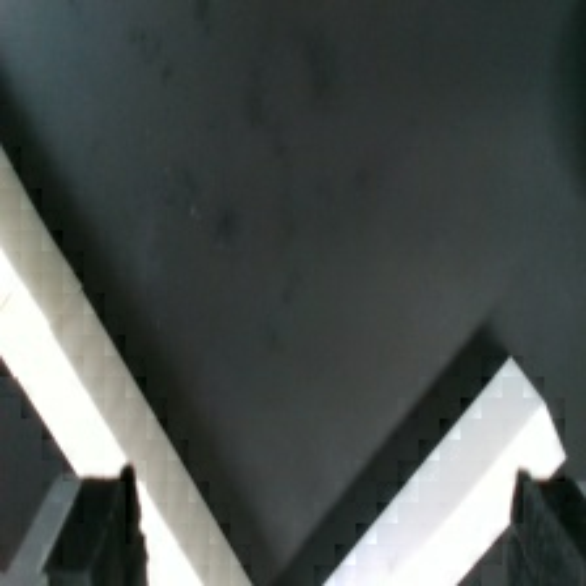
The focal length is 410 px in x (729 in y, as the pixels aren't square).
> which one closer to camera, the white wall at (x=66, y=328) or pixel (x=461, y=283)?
white wall at (x=66, y=328)
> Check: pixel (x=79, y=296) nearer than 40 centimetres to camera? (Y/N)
Y
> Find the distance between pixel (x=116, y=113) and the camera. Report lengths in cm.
18.6
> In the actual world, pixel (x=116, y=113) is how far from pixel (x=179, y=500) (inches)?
4.1
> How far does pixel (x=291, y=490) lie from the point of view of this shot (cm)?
22.1
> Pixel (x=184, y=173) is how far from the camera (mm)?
192
